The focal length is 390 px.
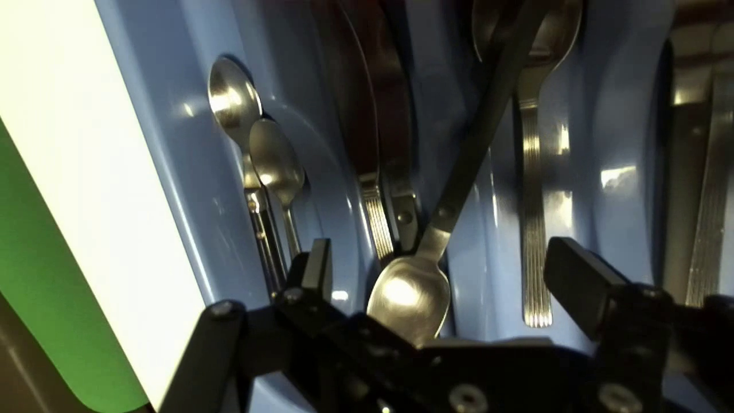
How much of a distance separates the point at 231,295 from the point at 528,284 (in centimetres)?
16.4

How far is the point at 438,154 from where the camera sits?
0.19m

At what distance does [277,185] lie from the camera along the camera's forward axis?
22.4 cm

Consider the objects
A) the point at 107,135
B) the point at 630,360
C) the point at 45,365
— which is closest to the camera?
the point at 630,360

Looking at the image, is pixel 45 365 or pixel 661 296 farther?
pixel 45 365

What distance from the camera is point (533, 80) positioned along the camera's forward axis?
16.7 centimetres

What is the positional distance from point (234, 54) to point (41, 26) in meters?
0.13

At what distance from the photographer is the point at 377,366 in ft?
0.27

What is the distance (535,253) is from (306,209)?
0.12m

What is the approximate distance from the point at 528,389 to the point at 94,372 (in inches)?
14.37

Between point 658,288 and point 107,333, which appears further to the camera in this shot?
point 107,333

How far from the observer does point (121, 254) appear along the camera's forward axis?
11.23 inches

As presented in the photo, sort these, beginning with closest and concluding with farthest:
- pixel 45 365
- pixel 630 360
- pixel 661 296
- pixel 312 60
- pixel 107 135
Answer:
pixel 630 360, pixel 661 296, pixel 312 60, pixel 107 135, pixel 45 365

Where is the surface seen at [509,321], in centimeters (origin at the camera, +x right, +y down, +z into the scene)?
(8.0, 6.3, 21.3)

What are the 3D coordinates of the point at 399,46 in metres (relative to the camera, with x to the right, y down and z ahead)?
(0.018, -0.074, 0.182)

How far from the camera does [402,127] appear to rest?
191 millimetres

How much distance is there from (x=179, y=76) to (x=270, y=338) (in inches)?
6.48

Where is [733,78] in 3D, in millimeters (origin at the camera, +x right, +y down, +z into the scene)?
(140, -48, 147)

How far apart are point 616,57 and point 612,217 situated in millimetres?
69

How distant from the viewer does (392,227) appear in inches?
8.40

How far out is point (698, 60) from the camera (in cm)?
14.6

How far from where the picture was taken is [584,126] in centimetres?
16.8

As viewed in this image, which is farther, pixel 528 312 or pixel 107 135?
pixel 107 135
